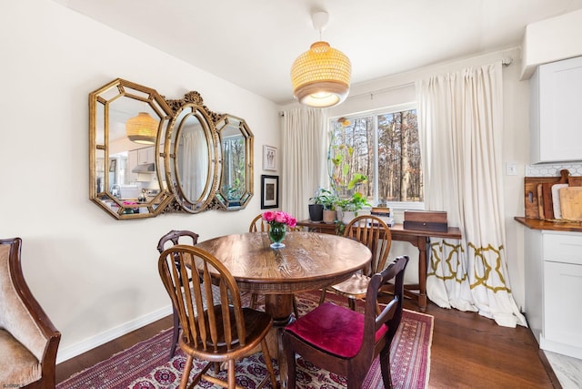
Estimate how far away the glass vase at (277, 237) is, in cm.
173.0
